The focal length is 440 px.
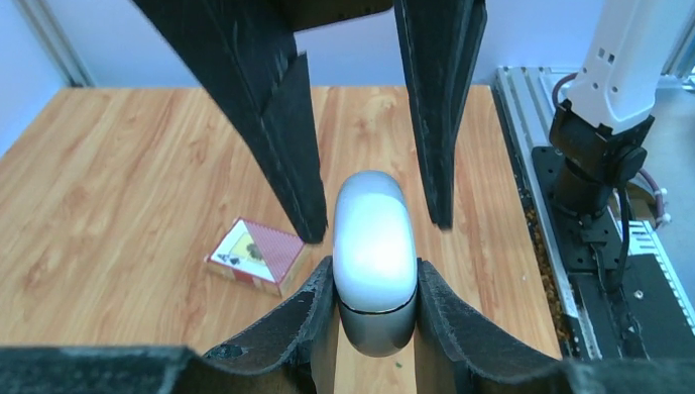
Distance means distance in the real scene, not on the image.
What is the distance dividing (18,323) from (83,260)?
0.084 metres

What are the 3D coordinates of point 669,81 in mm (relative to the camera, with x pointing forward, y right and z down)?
(674, 525, -190)

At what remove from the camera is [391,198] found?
12.1 centimetres

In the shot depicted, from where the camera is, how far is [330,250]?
49.7 cm

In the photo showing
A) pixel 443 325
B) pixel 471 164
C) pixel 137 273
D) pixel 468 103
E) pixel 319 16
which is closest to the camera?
pixel 443 325

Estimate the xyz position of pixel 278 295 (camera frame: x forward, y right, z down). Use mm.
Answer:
(460, -71, 103)

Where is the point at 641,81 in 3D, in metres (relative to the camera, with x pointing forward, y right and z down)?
(0.353, 0.249, -0.099)

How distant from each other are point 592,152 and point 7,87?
2.581 feet

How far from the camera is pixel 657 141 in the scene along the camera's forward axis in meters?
0.583

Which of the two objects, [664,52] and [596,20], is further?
[596,20]

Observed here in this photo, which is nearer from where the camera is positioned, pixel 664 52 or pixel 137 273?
pixel 664 52

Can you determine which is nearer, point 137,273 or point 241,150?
point 137,273

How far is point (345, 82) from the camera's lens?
76.9 centimetres

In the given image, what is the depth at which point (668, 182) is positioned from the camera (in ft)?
1.740

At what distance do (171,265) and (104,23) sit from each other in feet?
1.529

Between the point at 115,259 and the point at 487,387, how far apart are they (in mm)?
542

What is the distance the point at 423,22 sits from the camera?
10.0 centimetres

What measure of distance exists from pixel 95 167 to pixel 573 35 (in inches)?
29.24

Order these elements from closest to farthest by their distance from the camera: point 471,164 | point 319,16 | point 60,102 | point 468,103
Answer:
point 319,16
point 471,164
point 468,103
point 60,102

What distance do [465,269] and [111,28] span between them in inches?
26.54

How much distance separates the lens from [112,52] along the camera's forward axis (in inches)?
30.36

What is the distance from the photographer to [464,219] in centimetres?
51.2

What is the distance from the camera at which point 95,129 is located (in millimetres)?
680
